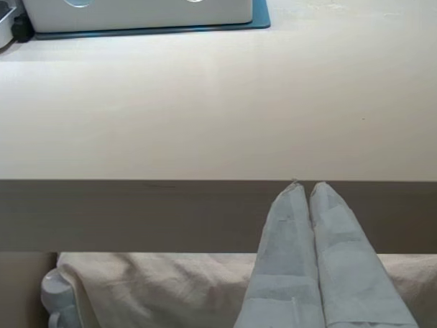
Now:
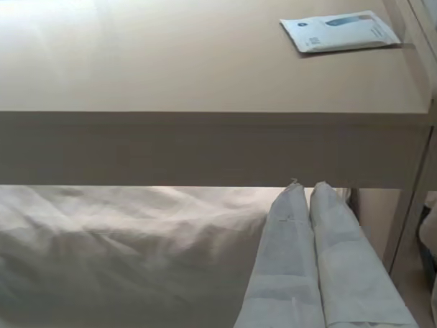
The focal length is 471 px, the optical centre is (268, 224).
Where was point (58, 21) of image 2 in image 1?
[270, 61]
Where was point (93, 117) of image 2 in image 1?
[389, 188]
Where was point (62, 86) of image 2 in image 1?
[332, 147]
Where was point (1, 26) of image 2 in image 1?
[208, 68]
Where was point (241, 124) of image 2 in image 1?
out of view
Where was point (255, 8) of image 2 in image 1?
out of view
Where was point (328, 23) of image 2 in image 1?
out of view
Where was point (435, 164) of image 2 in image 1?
out of view
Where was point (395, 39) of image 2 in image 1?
out of view
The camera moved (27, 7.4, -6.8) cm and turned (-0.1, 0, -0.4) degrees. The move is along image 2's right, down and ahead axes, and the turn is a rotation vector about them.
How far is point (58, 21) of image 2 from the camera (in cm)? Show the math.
Match in image 1: (270, 61)
Lens distortion: small
Without the rotation = (270, 61) rotated by (0.1, 0, 0.4) degrees = (271, 60)
Disparity in x = 271 - 58 = 213 px
Pixels from centre = 271 - 268 = 3 px
Depth = (focal length * move right - pixels from centre * move ahead) / disparity = (471 * 27 - 3 * (-6.8)) / 213 = (12717 - (-20.4)) / 213 = 12737.4 / 213 = 59.8 cm
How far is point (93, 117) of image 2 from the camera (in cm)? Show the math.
Match in image 1: (389, 188)
Lens distortion: small
Without the rotation = (389, 188) rotated by (0.1, 0, 0.4) degrees = (389, 188)
Disparity in x = 389 - 93 = 296 px
Pixels from centre = 389 - 268 = 121 px
Depth = (focal length * move right - pixels from centre * move ahead) / disparity = (471 * 27 - 121 * (-6.8)) / 296 = (12717 - (-822.8)) / 296 = 13539.8 / 296 = 45.7 cm
